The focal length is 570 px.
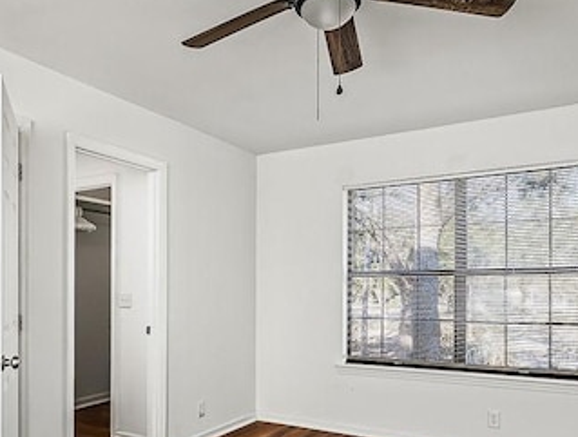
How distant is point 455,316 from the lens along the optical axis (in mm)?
4430

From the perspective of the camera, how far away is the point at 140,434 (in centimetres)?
423

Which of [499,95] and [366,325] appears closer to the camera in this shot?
[499,95]

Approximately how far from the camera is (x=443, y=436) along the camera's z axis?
4.30 meters

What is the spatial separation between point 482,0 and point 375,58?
47.3 inches

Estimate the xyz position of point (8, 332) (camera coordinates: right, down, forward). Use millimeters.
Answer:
(-1231, 499, 2355)

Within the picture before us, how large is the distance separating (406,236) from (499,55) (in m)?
1.74

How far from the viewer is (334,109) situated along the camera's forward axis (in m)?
4.10

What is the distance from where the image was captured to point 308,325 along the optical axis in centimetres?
491

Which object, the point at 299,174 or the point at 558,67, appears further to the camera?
the point at 299,174

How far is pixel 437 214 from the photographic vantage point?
459 centimetres

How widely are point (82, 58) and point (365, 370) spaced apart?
3.10 m

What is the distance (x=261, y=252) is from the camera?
5.19 meters

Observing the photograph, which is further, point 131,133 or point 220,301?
point 220,301

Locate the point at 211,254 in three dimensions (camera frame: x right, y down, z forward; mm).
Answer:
(-635, 299, 4546)

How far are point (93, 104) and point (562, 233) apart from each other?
3.24 m

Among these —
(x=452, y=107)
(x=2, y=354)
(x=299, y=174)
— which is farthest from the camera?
(x=299, y=174)

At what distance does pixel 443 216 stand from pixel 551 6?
2.02 m

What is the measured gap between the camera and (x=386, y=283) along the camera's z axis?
4.70 m

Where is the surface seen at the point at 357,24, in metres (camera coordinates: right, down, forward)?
(0.30, -0.89, 2.84)

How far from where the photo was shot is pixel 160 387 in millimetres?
3905

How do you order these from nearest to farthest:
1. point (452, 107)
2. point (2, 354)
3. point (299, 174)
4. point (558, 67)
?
point (2, 354) < point (558, 67) < point (452, 107) < point (299, 174)

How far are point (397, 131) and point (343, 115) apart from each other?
0.65 m
